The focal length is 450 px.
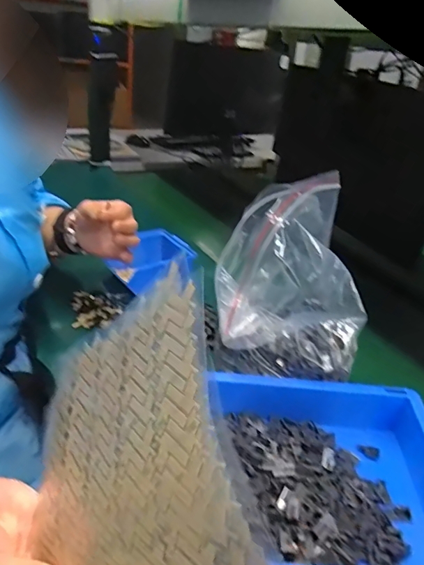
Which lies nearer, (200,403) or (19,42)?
(200,403)

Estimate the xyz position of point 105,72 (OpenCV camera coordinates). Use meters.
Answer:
(-0.281, -0.554, 1.182)

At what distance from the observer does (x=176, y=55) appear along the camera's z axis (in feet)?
4.508

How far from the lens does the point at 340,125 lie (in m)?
0.916

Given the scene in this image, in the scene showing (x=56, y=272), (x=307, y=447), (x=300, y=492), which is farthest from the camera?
(x=56, y=272)

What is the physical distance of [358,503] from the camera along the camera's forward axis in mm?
409

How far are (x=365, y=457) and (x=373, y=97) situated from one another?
2.254ft

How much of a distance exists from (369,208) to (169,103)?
35.41 inches

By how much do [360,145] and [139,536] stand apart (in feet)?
2.867

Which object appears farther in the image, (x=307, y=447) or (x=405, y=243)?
(x=405, y=243)

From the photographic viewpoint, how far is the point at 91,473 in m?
0.257

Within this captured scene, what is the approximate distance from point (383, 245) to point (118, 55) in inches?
33.51

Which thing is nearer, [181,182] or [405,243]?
[405,243]

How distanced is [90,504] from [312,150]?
2.972ft

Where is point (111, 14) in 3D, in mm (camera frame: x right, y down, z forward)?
(-245, -654, 1094)

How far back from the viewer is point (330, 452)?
45.5 centimetres

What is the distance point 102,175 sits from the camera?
133.7 centimetres

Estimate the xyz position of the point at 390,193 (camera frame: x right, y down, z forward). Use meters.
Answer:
(0.366, -0.182, 0.915)

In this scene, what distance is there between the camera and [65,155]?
1412mm

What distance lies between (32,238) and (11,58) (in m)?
0.210

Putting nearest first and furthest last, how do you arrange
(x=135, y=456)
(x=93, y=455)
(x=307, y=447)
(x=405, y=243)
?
(x=135, y=456), (x=93, y=455), (x=307, y=447), (x=405, y=243)

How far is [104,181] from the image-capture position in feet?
4.360

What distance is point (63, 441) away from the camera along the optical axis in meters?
0.293
